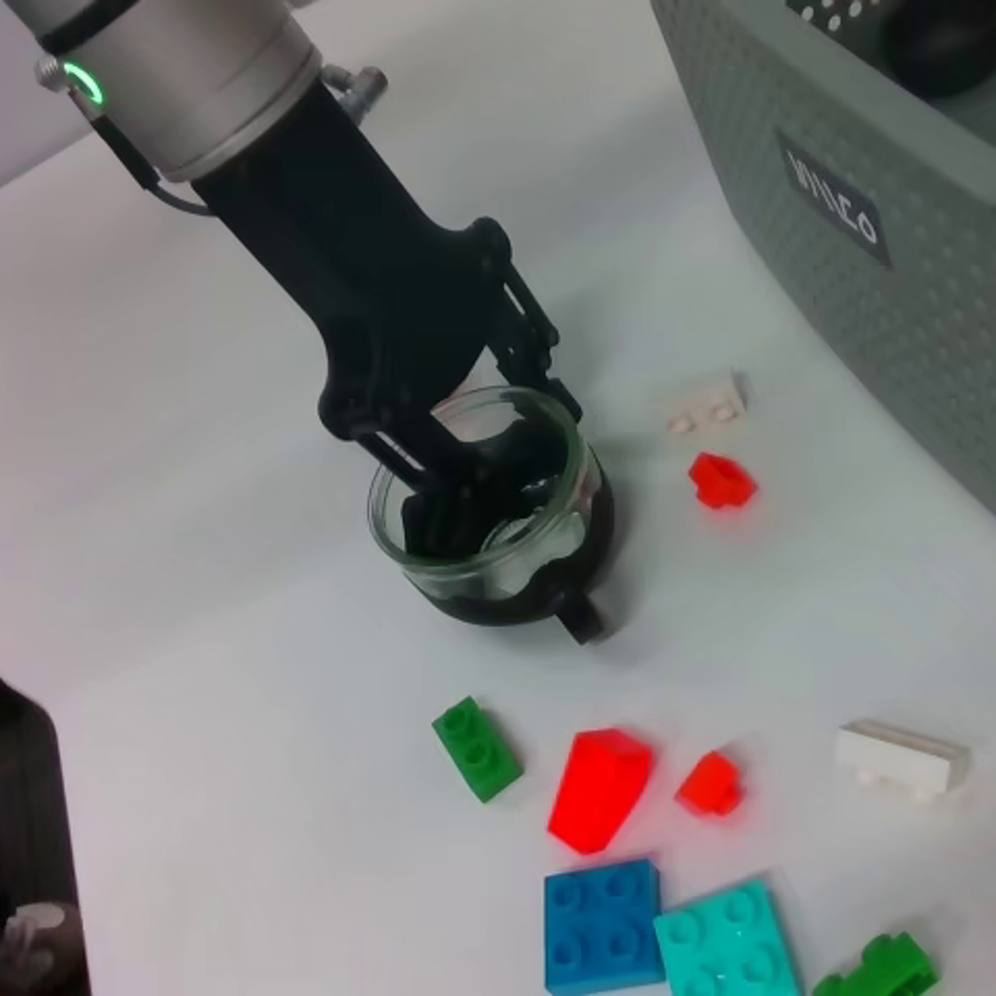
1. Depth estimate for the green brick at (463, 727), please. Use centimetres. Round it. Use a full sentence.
In camera coordinates, the green brick at (463, 727) has a depth of 40 centimetres.
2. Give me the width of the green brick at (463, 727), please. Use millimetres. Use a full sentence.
Measured across, the green brick at (463, 727) comes to 16 millimetres.
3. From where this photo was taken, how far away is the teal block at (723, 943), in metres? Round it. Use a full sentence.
The camera sees the teal block at (723, 943) at a depth of 0.33 metres.
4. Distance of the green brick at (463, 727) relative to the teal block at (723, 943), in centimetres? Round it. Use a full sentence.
The vector from the teal block at (723, 943) to the green brick at (463, 727) has a length of 11 centimetres.
